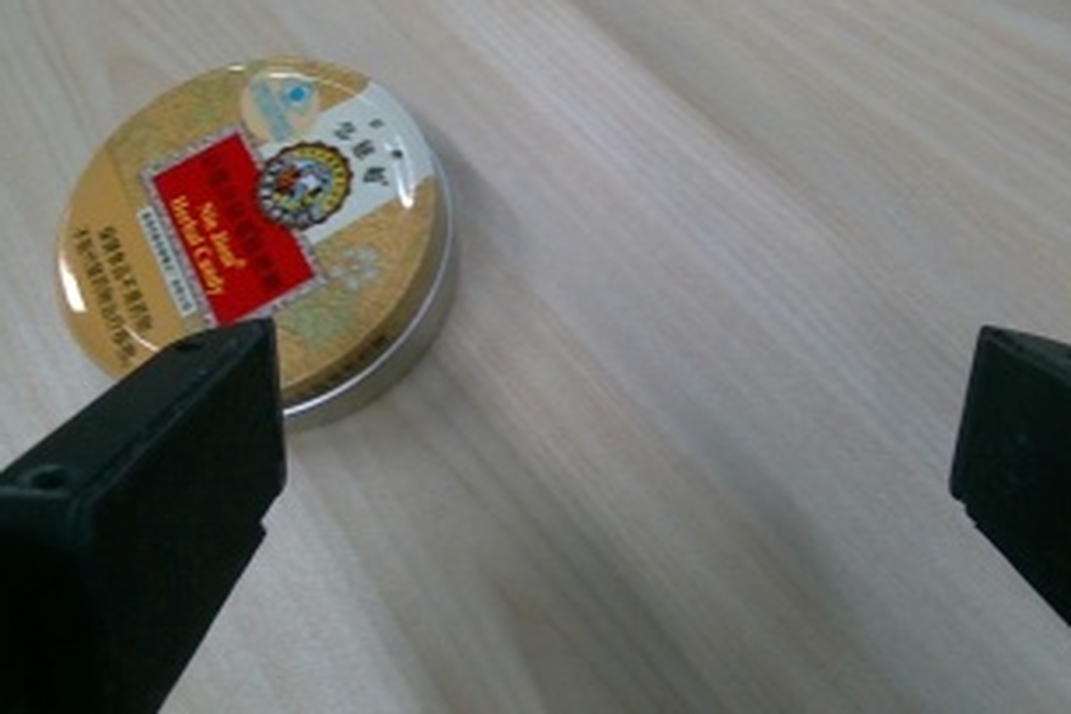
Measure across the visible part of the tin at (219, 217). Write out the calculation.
Real size: about 7.2 cm
Opposite edges: (82, 178), (449, 283)
Size in the image = sqrt((449 - 82)^2 + (283 - 178)^2) = 382 px
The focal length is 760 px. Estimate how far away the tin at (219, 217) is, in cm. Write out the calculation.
Distance from the camera = focal length * real size / size in the image = 760 * 7.2 / 382 = 14.3 cm
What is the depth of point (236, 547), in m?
0.08
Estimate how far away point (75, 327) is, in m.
0.13
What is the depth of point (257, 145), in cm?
14.2
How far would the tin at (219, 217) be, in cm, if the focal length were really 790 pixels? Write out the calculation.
Distance from the camera = focal length * real size / size in the image = 790 * 7.2 / 382 = 14.9 cm
